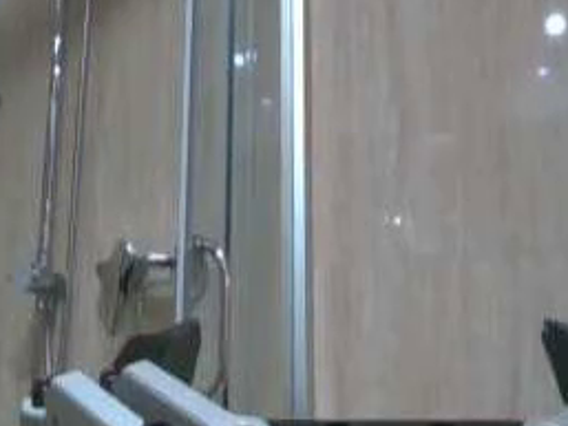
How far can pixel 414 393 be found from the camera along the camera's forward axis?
1257mm

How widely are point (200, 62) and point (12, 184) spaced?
69.1 centimetres

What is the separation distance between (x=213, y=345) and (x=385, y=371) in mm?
463

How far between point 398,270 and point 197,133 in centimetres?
50.1

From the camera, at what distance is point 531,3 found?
129.4 cm

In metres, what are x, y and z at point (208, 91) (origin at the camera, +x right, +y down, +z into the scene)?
(-0.099, -0.124, 0.969)

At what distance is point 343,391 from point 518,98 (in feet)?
1.653

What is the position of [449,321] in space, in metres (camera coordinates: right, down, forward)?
(0.290, 0.139, 1.258)

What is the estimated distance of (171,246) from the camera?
1.386 meters

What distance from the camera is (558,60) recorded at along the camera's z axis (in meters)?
1.271

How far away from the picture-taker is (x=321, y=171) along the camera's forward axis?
134.6 cm

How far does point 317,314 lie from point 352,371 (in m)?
0.098

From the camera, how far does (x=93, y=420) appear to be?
161 mm

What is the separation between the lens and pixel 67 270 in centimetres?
141.7

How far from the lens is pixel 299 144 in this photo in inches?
51.70

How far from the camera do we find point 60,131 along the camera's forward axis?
145.4 cm

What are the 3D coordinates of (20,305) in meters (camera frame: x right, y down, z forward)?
(-0.494, 0.127, 1.425)
